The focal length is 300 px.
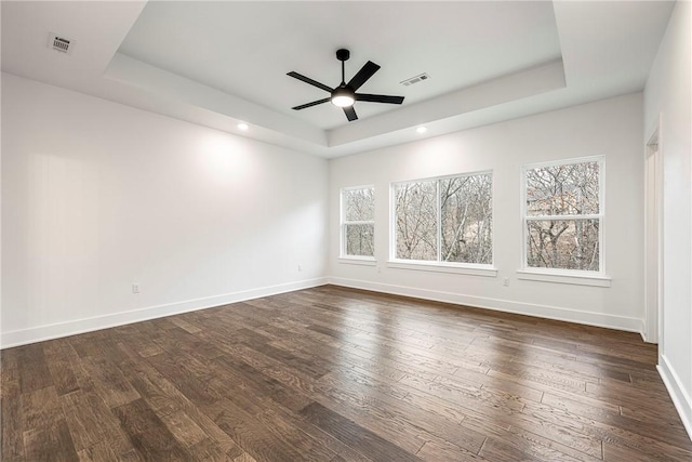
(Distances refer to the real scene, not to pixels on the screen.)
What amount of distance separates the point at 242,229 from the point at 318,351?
296cm

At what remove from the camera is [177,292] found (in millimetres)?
4465

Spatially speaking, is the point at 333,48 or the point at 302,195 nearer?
the point at 333,48

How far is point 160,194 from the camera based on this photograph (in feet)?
14.1

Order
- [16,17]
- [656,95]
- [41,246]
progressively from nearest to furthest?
[16,17] → [656,95] → [41,246]

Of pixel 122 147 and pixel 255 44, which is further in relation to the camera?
pixel 122 147

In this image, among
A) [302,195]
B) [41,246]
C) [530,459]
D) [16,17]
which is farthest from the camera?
[302,195]

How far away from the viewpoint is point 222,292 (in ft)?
16.3

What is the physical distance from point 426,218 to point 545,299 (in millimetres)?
2204

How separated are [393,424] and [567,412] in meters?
1.18

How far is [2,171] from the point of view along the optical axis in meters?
3.15

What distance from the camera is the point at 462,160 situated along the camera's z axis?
4930 millimetres

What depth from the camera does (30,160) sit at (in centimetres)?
332

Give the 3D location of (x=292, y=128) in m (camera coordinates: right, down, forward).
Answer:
(-0.92, -1.77, 5.23)

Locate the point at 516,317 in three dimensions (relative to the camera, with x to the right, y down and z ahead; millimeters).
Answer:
(2334, 1185, 4152)

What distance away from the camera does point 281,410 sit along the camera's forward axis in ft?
6.75

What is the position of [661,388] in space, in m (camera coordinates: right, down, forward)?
(2.37, 1.19, 2.28)

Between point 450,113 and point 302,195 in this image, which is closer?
point 450,113

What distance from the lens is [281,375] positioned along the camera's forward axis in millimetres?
2541

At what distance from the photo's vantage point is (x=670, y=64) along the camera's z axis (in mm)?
2326

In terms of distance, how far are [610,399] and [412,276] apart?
3.41 meters

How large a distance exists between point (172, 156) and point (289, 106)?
189cm

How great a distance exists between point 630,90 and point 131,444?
563 cm
